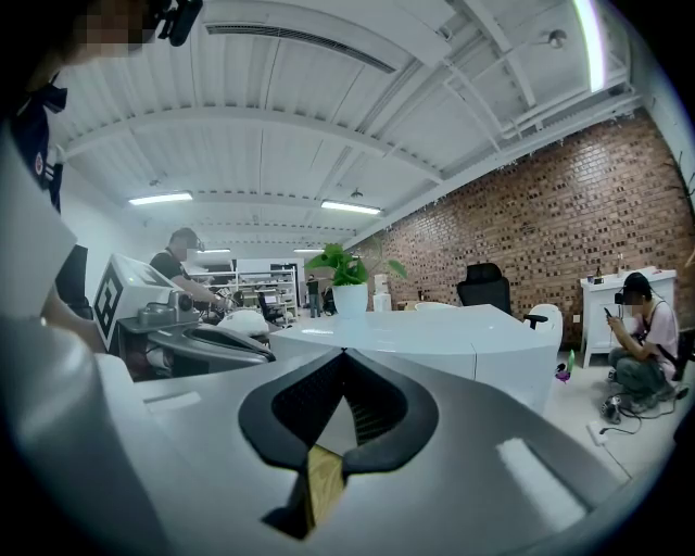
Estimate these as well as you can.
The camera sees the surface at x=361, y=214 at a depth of 3.99 metres.
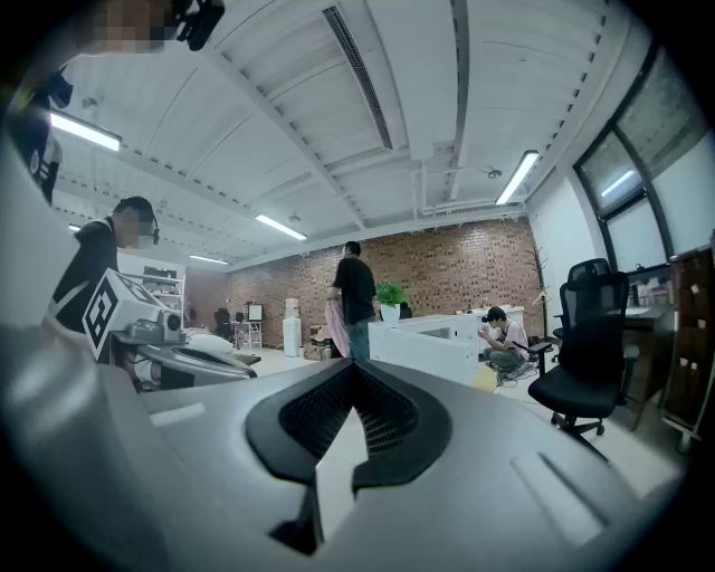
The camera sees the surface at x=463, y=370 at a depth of 0.27 metres.
